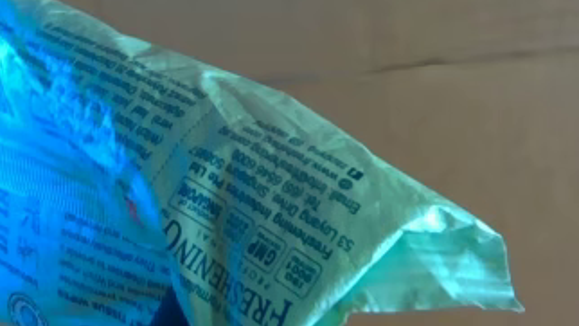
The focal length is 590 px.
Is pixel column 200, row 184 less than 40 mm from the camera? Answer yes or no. no
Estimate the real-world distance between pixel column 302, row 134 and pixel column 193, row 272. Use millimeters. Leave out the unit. 26
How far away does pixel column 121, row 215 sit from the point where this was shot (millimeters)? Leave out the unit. 96
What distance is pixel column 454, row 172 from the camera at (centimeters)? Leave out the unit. 25
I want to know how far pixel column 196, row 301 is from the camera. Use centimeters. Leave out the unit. 8
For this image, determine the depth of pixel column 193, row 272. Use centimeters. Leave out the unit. 8
